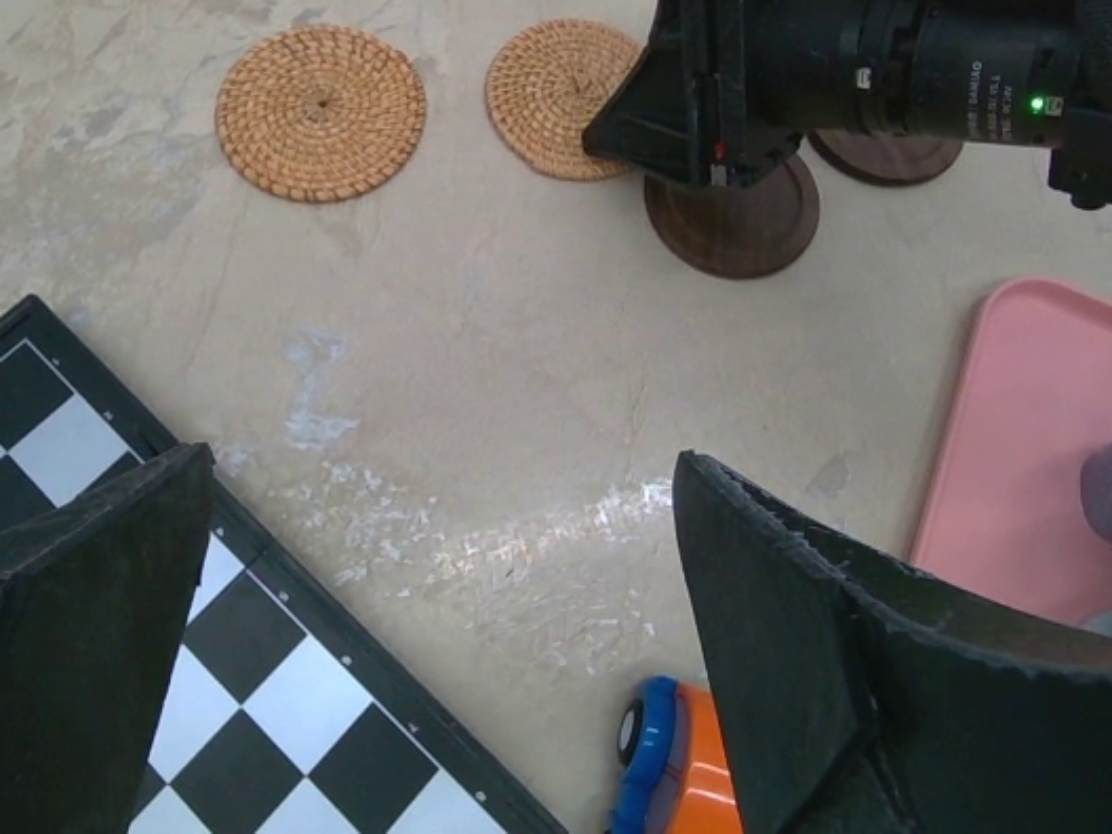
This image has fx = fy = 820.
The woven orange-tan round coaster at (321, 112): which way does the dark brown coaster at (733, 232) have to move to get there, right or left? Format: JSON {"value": "left"}
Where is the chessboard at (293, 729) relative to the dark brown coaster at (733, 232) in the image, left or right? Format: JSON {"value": "left"}
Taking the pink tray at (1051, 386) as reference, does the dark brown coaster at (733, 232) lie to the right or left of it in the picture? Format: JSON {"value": "left"}
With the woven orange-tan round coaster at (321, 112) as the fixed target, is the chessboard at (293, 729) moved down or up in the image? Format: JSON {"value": "up"}
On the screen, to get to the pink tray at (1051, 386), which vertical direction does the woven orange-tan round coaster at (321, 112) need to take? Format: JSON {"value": "down"}
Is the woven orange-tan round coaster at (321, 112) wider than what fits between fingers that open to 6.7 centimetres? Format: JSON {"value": true}
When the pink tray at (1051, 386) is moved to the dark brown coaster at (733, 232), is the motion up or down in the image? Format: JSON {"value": "up"}
